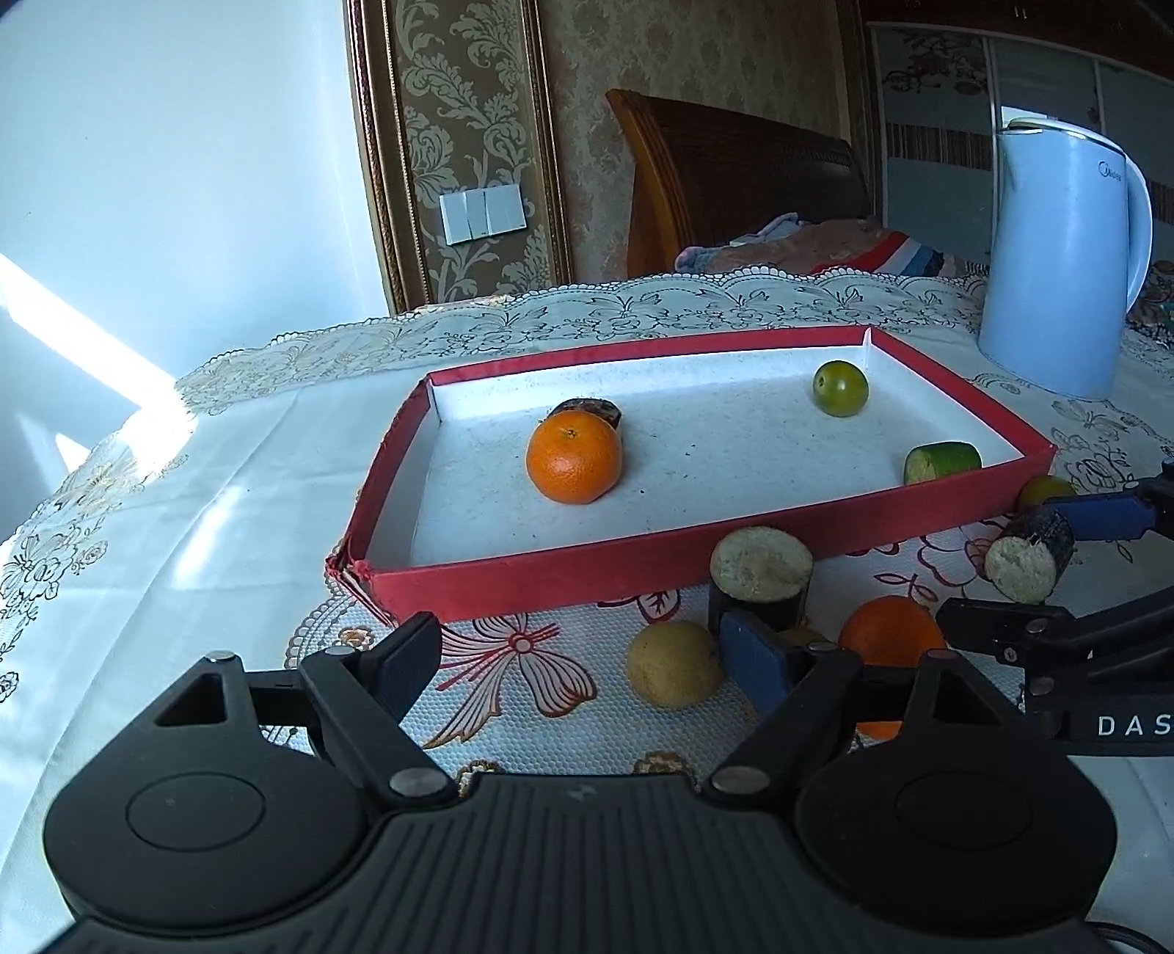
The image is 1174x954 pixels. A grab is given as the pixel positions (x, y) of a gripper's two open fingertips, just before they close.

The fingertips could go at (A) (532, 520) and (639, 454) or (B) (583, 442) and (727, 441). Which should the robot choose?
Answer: A

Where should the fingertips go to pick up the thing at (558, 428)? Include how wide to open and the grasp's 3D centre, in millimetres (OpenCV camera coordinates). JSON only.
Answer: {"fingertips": [[502, 476], [657, 478]], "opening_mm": 75, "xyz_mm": [-1, -6, 258]}

